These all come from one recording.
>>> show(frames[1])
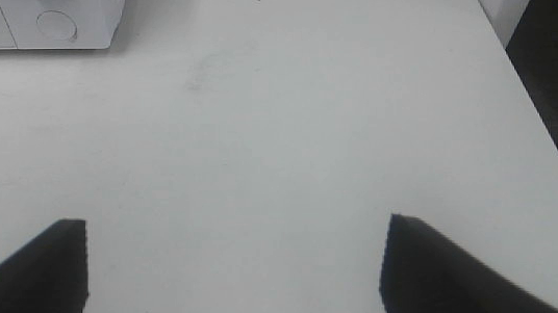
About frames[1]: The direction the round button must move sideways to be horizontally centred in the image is right.
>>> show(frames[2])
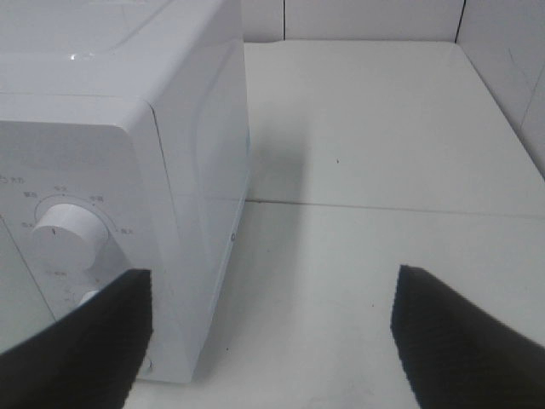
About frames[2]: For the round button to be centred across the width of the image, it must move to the right.
